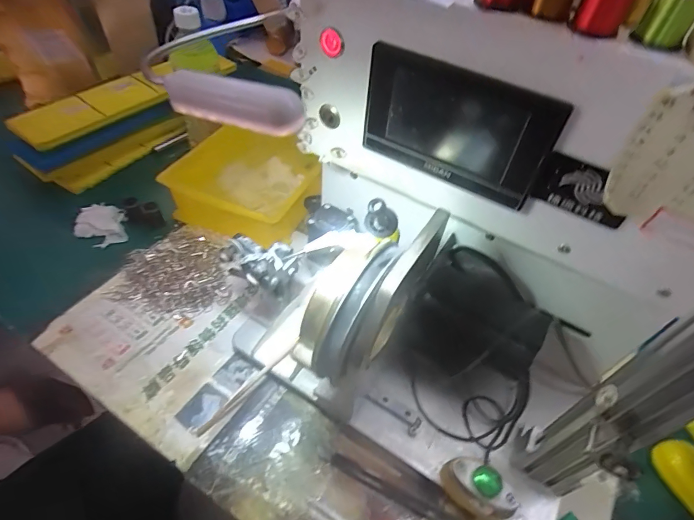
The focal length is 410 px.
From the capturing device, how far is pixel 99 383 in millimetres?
417

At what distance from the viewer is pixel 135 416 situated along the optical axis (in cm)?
40.2

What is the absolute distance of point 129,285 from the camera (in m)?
0.499

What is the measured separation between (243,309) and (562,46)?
400 mm

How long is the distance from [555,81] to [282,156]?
45.5 centimetres

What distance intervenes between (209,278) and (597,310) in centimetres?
42.3

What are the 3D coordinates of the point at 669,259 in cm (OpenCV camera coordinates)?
(21.4, 0.0, 27.3)

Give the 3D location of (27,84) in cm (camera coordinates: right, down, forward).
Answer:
(-54.9, -30.1, 70.8)

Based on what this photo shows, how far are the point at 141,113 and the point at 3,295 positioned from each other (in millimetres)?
351

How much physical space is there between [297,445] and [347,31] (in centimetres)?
36.1

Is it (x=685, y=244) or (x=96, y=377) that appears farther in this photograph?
(x=96, y=377)

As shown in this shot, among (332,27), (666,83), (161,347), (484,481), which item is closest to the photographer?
(666,83)

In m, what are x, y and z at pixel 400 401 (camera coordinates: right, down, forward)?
(0.053, 0.140, 0.408)

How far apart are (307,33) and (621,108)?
217 mm

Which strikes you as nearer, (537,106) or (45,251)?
(537,106)

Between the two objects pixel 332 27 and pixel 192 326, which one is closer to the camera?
pixel 332 27

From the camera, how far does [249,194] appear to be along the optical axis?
0.583 meters

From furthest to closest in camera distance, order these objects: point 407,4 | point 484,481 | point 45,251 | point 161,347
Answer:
point 45,251, point 161,347, point 484,481, point 407,4

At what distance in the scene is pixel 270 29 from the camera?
0.917m

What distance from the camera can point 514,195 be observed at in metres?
0.300

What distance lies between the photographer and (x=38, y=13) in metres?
0.660

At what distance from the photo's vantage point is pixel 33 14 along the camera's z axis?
658 millimetres

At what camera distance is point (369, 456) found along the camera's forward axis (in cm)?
39.4
